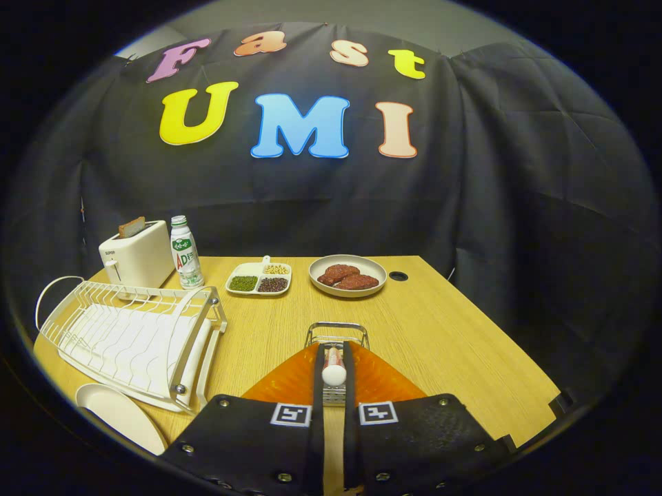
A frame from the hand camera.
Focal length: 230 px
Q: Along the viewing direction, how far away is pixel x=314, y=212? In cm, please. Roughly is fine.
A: 80 cm from the camera.
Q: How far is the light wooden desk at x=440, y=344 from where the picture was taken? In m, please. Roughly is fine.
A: Maybe 0.32 m.
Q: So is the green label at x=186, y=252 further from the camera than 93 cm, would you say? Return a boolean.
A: False
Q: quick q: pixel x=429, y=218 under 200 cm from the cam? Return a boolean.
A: True
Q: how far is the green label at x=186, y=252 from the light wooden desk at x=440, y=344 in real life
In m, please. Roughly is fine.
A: About 0.55 m apart.
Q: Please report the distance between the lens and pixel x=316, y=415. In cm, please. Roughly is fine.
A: Around 6 cm.
